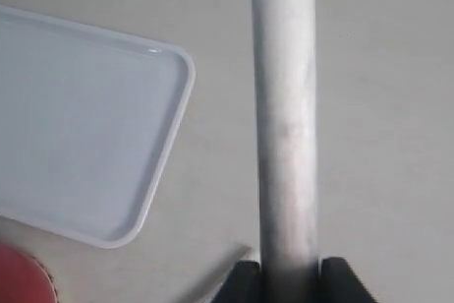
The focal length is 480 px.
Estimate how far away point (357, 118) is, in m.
0.43
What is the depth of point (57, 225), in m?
0.44
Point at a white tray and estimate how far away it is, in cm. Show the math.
Location: (78, 104)
Edges: (39, 227), (86, 26)
Apparent span = √((86 − 39)² + (227 − 26)²) = 206 px
Physical span ≈ 20.0 cm
Depth = focal length × physical span / apparent span = 480 × 20.0 / 206 = 46.6 cm
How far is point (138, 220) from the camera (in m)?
0.43
